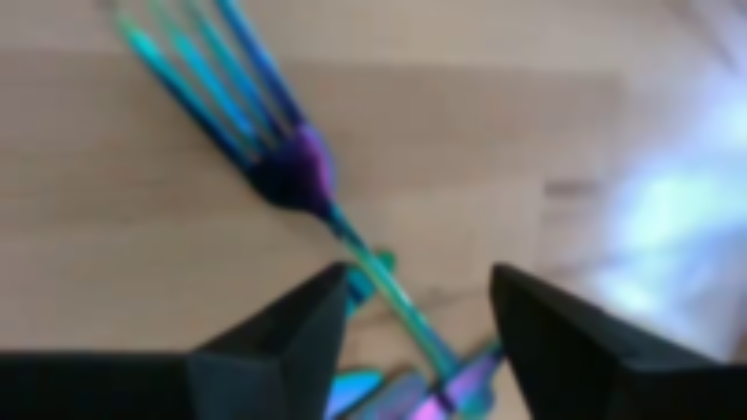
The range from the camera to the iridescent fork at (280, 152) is 4.2 inches.
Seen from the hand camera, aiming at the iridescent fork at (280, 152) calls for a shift up.
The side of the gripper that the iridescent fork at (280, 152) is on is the left.
